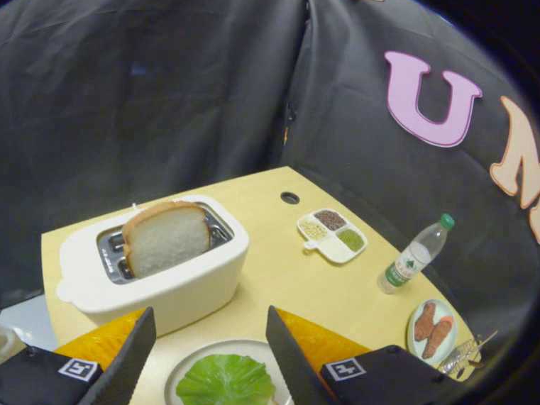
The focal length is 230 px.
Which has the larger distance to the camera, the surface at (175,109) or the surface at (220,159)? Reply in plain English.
the surface at (220,159)
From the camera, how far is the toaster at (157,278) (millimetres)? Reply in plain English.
188 mm, roughly.
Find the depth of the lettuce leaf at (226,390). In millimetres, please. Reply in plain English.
Roughly 203 mm.
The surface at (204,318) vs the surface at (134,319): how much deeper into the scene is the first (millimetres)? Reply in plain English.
It's 219 mm deeper.
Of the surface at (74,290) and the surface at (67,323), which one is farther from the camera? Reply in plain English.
I'd go with the surface at (67,323).
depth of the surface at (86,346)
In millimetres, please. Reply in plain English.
The surface at (86,346) sits about 58 mm away.
